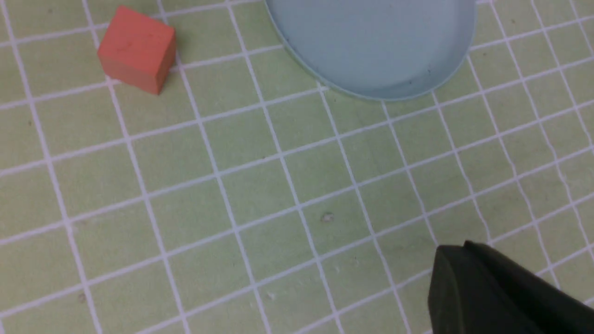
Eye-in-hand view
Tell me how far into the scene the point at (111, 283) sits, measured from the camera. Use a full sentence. The estimated depth of the point at (111, 283) from the camera is 26 centimeters.
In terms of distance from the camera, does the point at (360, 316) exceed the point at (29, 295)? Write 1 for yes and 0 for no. 1
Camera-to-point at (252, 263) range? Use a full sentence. The point at (252, 263) lies at roughly 29 centimeters from the camera.
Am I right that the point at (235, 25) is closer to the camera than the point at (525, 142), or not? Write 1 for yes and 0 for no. 1
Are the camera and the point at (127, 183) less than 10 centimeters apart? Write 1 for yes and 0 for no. 0
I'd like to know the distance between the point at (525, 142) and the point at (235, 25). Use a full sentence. The distance separating the point at (525, 142) and the point at (235, 25) is roughly 27 centimeters.
